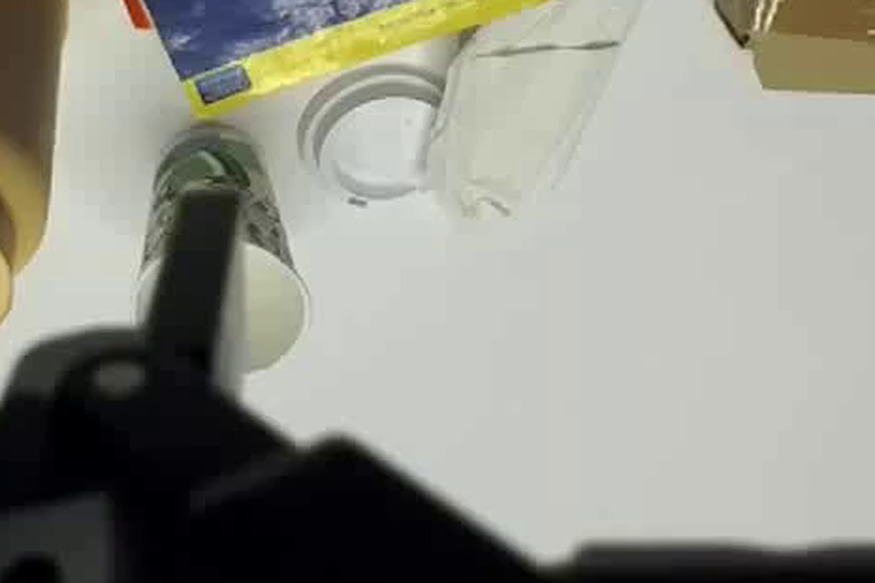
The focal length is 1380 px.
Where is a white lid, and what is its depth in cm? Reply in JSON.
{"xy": [369, 119], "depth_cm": 73.5}
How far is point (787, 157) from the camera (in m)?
0.80
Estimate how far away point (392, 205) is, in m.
0.79
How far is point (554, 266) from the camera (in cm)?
82.9
